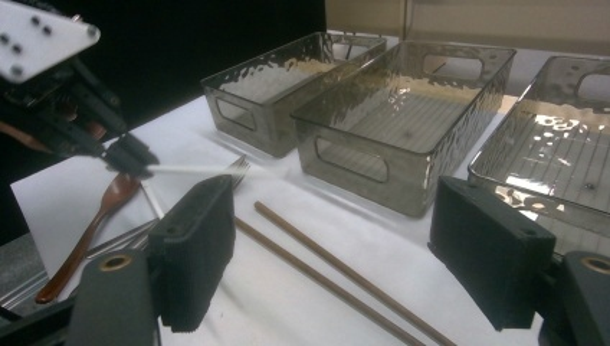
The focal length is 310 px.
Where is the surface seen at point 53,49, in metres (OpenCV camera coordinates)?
(-0.157, -0.077, 0.194)

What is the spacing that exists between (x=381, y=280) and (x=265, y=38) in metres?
0.805

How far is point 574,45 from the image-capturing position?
557 mm

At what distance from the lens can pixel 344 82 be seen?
0.385 metres

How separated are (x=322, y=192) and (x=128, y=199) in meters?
0.240

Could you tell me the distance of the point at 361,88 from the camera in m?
0.421

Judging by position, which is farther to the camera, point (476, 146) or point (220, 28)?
point (220, 28)

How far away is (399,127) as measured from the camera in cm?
41.9

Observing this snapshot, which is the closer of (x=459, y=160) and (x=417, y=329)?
(x=417, y=329)

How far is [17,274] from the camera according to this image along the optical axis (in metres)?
1.240

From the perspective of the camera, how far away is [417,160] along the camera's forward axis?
0.253 metres

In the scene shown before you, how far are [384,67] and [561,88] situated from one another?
0.213m

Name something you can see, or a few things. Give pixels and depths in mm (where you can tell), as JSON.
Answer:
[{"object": "wooden spoon", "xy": [92, 222], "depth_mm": 351}, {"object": "chopstick", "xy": [200, 170]}]

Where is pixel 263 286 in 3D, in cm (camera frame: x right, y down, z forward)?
(-3.4, 9.5, 26.3)

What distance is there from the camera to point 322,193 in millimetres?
342

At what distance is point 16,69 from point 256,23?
757 millimetres

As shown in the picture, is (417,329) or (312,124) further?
(312,124)

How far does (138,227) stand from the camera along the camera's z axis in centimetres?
33.7
